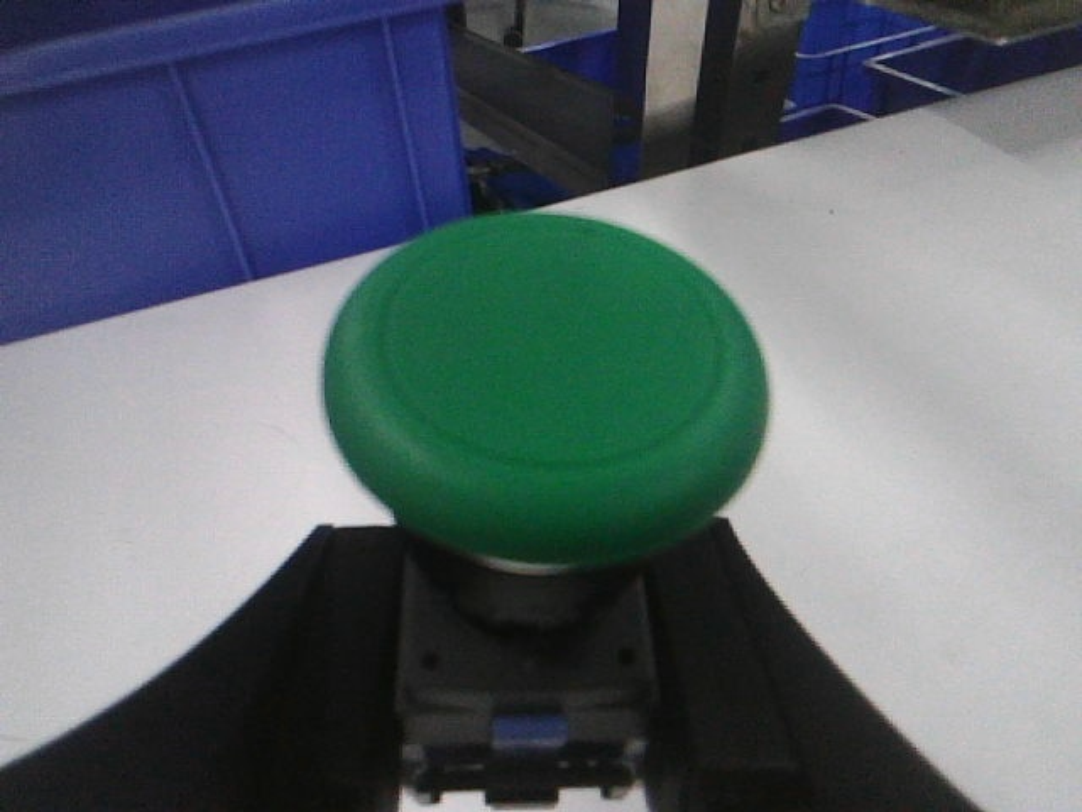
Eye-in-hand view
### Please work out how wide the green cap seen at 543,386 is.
approx. 4.1 centimeters

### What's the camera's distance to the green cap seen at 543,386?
approx. 7.5 centimeters

